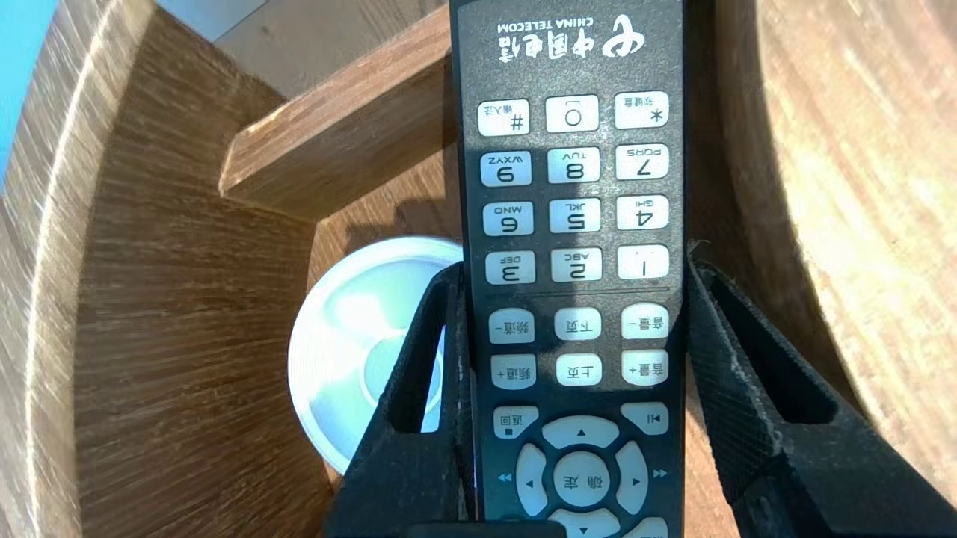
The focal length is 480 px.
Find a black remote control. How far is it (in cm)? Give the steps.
Pixel: (572, 149)
Endpoints: (465, 269), (684, 268)
Apparent size = √((684 - 465)² + (269 - 268)²) = 219 px
True size ≈ 4.4 cm
Depth = focal length × true size / apparent size = 480 × 4.4 / 219 = 9.6 cm
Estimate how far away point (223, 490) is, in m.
0.153
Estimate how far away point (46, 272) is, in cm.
10.4
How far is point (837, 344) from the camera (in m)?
0.086
